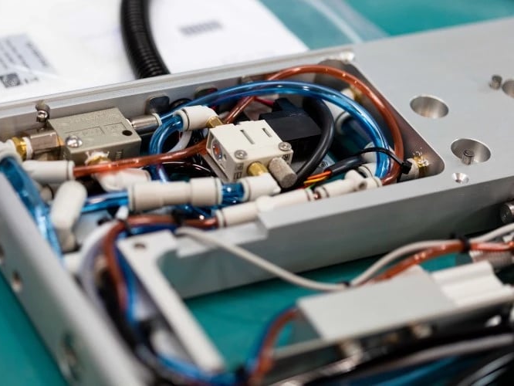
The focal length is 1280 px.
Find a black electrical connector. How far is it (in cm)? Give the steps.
Position in the image: (293, 126)
Opposite edges: (274, 101), (314, 150)
Span in the image = √((314 - 274)² + (150 - 101)²) = 63 px
Real span ≈ 2.8 cm
Distance = focal length × real span / span in the image = 1280 × 2.8 / 63 = 56.9 cm
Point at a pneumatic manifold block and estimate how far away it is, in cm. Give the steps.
Position in the image: (246, 149)
Opposite edges: (207, 149), (292, 150)
Span in the image = √((292 - 207)² + (150 - 149)²) = 85 px
Real span ≈ 3.7 cm
Distance = focal length × real span / span in the image = 1280 × 3.7 / 85 = 55.7 cm
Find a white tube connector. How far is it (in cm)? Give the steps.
Position in the image: (261, 207)
Opposite edges: (216, 218), (312, 192)
Span in the image = √((312 - 216)² + (218 - 192)²) = 99 px
Real span ≈ 4.0 cm
Distance = focal length × real span / span in the image = 1280 × 4.0 / 99 = 51.7 cm
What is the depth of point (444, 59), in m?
0.627
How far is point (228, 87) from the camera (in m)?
0.585
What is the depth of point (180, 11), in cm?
74.1
